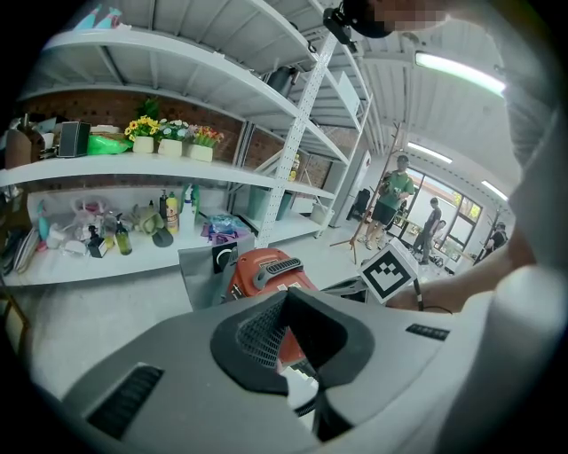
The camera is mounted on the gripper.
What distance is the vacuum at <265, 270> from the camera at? 272 mm
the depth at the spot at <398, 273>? 150 mm
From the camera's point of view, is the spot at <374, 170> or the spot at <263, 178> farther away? the spot at <374, 170>
